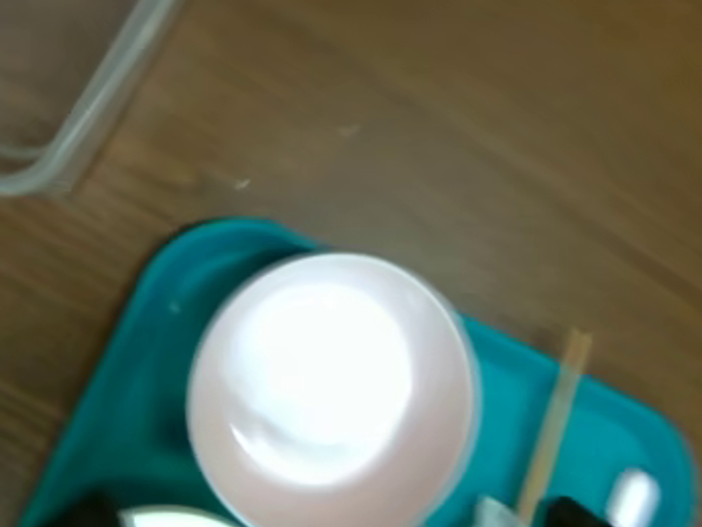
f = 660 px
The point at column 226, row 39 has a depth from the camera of 0.309 m.
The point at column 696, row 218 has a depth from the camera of 0.372 m.
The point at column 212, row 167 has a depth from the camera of 0.304 m.
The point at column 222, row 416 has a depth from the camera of 0.278 m.
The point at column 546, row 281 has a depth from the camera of 0.346 m.
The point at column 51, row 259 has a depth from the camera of 0.285 m.
